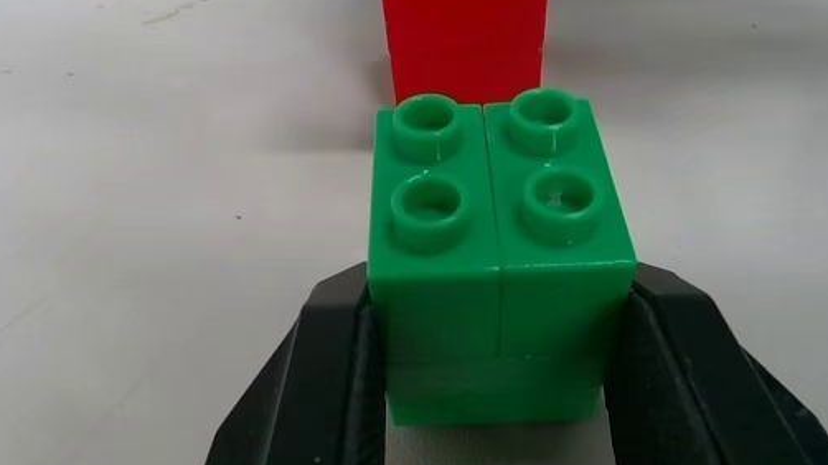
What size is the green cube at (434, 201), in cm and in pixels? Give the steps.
True span ≈ 3.9 cm
Edge pixels: (434, 96), (434, 361)
Apparent span = 361 - 96 = 265 px
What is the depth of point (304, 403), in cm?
6.6
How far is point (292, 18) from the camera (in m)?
0.17
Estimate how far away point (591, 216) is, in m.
0.08
